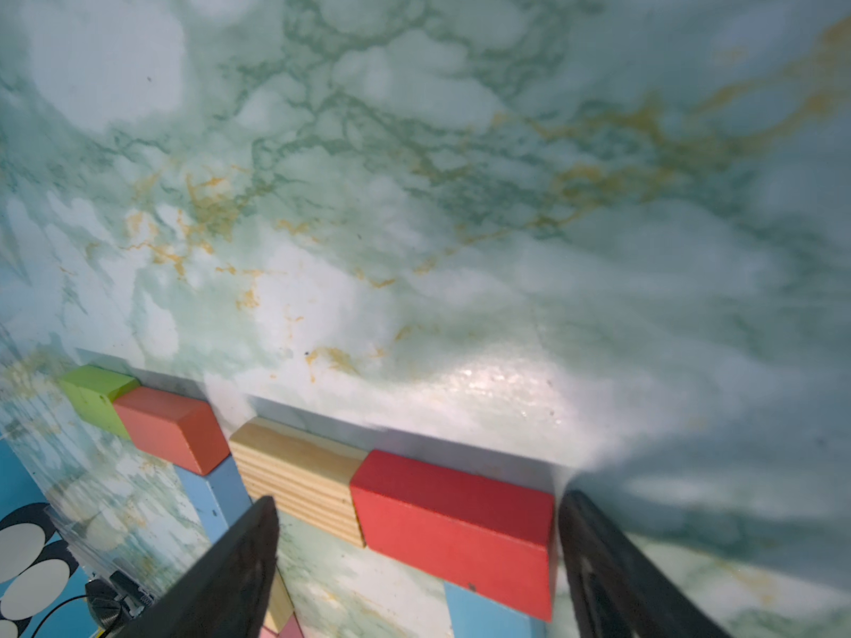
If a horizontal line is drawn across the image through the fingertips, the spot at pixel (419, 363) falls above it.
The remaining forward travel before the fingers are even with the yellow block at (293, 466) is 1 in.
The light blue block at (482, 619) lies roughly 2 in from the fingertips.
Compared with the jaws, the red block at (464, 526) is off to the right.
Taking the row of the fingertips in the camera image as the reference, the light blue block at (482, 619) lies below it.
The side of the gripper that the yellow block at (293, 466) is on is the left.
